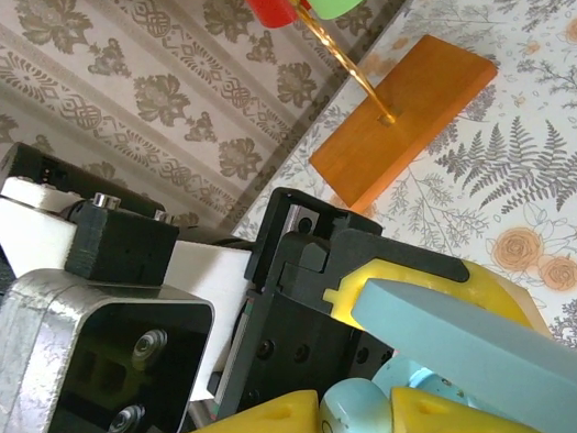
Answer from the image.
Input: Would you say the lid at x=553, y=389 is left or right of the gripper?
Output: right
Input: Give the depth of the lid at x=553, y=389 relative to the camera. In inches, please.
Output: 2.2 inches
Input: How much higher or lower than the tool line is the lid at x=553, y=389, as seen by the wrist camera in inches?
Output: up: 1.2 inches
